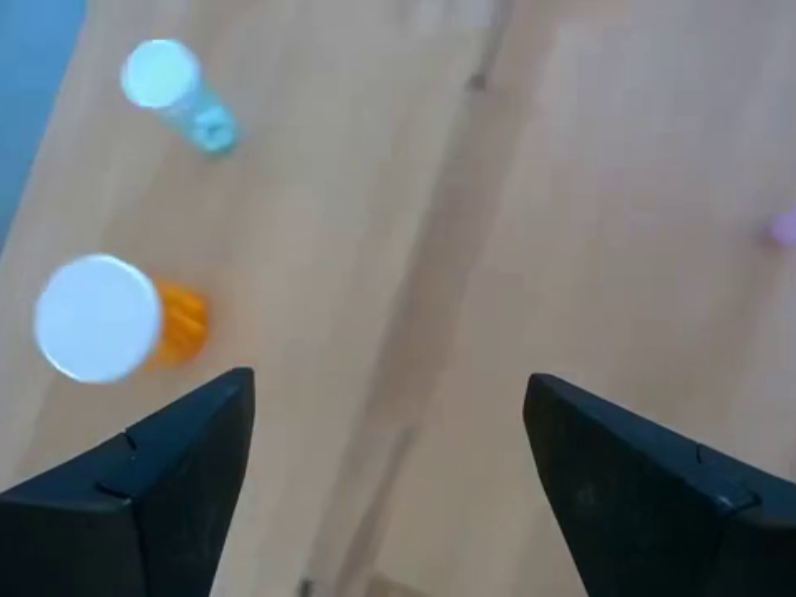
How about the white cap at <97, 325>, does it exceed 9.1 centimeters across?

no

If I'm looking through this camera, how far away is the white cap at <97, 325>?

The depth of the white cap at <97, 325> is 19.2 centimeters.

